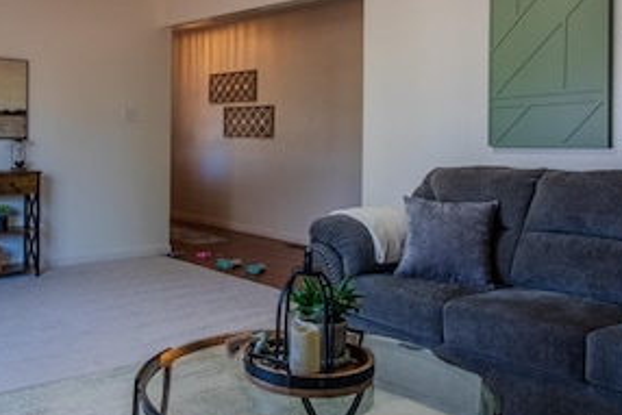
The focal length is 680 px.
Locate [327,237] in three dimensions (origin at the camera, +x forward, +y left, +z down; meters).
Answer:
(3.29, -0.07, 0.14)

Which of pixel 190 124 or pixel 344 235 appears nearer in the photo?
pixel 344 235

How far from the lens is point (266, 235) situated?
7.48m

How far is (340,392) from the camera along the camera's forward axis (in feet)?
6.02

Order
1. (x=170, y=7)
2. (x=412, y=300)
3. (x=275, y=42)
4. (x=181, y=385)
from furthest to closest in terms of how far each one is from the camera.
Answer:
(x=275, y=42) → (x=170, y=7) → (x=412, y=300) → (x=181, y=385)

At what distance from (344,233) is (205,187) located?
5.28 metres

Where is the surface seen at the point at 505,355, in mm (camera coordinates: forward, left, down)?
(2578, -699, 528)

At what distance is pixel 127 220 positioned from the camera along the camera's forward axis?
6060 millimetres

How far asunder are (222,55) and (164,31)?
1760 millimetres

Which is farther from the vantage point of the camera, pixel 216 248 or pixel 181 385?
pixel 216 248

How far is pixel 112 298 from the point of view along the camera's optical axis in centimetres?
452

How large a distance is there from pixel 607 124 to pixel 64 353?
288 centimetres

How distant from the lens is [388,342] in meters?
2.38

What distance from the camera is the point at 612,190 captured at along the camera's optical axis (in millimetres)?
2987

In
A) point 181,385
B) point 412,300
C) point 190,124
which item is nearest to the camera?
point 181,385

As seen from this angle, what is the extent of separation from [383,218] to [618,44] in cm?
139

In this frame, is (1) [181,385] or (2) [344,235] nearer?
(1) [181,385]

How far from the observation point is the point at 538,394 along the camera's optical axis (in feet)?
8.21

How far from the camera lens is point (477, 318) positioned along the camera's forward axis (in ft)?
8.70

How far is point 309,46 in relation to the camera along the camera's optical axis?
684 centimetres

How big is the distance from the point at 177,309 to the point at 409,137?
1.79 meters

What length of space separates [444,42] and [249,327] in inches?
78.4

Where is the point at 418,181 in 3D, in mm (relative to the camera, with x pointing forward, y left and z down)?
(4116, -635, -166)
